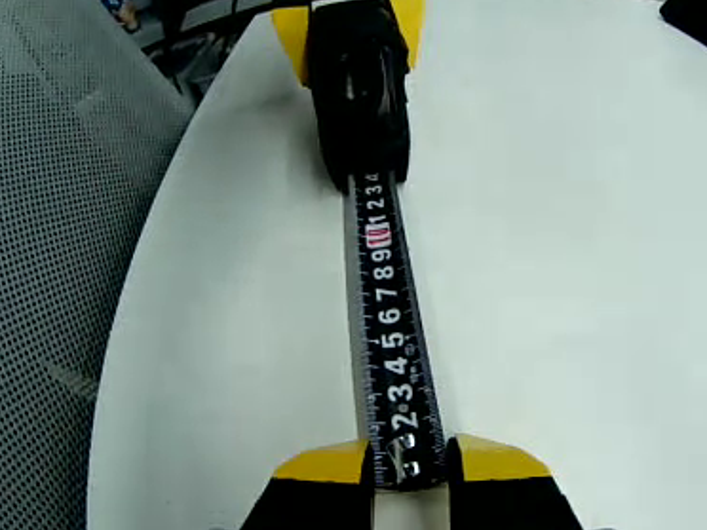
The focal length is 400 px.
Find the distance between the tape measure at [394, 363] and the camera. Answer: 5.3 inches
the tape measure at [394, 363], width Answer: 0.9 inches
